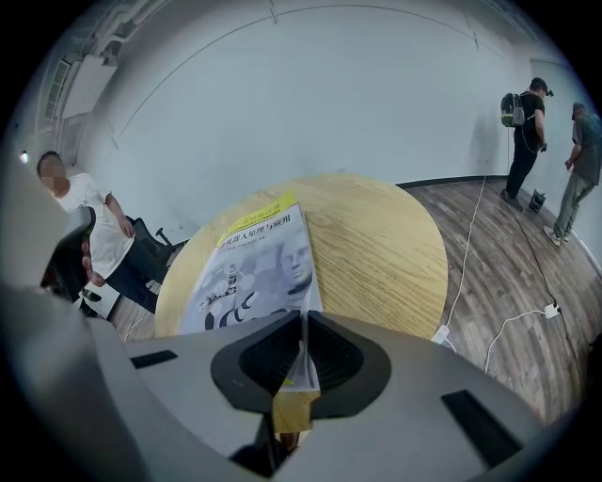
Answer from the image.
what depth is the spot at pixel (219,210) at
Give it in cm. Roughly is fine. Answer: Looks like 175 cm.
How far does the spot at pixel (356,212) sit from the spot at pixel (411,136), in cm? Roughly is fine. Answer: I get 173 cm.
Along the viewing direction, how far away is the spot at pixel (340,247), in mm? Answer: About 206 mm.
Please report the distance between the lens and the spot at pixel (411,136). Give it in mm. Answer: The spot at pixel (411,136) sits about 1103 mm away.
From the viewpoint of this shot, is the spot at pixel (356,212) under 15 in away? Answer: Yes.
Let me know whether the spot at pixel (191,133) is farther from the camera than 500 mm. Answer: Yes.
